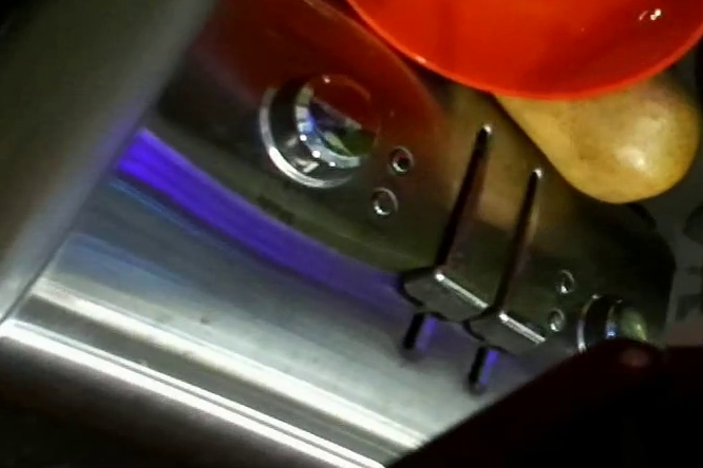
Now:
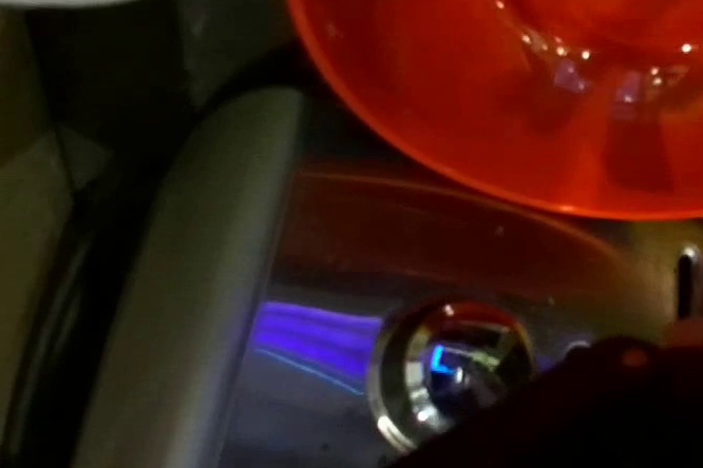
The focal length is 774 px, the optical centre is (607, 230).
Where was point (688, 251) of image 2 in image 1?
[487, 126]
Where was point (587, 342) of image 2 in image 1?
[406, 147]
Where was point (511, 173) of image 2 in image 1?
[389, 17]
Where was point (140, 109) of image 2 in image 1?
out of view
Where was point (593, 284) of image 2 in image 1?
[419, 115]
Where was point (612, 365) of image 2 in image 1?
on the gripper
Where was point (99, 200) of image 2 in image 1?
out of view
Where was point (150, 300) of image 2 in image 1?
[90, 4]
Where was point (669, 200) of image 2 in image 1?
[489, 72]
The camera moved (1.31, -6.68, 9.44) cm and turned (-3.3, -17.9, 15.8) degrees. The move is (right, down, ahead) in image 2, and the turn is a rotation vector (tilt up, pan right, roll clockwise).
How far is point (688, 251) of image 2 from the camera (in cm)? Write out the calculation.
Same point in image 1: (487, 126)
Lens distortion: small
Without the rotation = (487, 126) rotated by (3.3, 17.9, -15.8) degrees = (697, 85)
Shift in y = 85 - 251 = -166 px
Pixels from centre = 85 - 230 = -145 px
Depth = (focal length * move down - pixels from centre * move ahead) / shift = (774 * (-6.68) - (-145) * 9.44) / (-166) = (-5170.32 - (-1368.8)) / (-166) = -3801.52 / (-166) = 22.9 cm
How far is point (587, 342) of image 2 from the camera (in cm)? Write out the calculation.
Same point in image 1: (406, 147)
Lens distortion: small
Without the rotation = (406, 147) rotated by (3.3, 17.9, -15.8) degrees = (628, 129)
Shift in y = 129 - 342 = -213 px
Pixels from centre = 129 - 230 = -101 px
Depth = (focal length * move down - pixels from centre * move ahead) / shift = (774 * (-6.68) - (-101) * 9.44) / (-213) = (-5170.32 - (-953.44)) / (-213) = -4216.88 / (-213) = 19.8 cm
